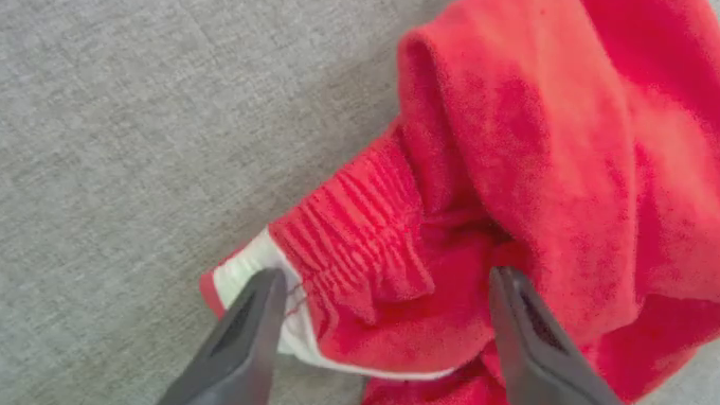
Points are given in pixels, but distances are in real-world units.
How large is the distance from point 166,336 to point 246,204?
1.50 inches

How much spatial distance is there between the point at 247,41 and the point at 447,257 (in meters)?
0.08

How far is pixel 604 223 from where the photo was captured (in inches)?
3.91

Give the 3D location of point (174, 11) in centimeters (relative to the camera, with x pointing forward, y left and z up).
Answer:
(13.4, 4.7, 4.8)

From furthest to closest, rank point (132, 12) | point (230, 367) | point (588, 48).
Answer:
point (132, 12), point (588, 48), point (230, 367)

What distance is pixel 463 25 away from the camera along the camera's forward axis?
0.322ft

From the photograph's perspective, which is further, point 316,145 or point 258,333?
point 316,145

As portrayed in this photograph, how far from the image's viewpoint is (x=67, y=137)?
12.1 cm

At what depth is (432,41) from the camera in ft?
0.32

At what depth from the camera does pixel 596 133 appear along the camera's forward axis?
0.10m

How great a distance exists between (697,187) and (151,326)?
0.13 metres

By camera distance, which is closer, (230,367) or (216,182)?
(230,367)

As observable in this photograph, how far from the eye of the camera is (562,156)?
96 mm

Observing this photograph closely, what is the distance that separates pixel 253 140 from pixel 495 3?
2.68 inches

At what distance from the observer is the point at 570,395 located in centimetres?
7.2

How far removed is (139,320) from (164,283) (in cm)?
1.0

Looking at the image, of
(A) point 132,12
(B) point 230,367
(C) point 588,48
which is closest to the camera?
(B) point 230,367

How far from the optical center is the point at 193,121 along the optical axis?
132mm

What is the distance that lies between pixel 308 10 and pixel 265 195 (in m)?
0.05

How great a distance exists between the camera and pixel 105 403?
116mm

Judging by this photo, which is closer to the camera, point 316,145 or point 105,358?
point 105,358

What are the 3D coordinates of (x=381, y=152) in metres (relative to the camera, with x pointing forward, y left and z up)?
(0.113, -0.005, 0.011)

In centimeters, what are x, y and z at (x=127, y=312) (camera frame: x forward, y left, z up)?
(12.1, 5.5, -2.6)
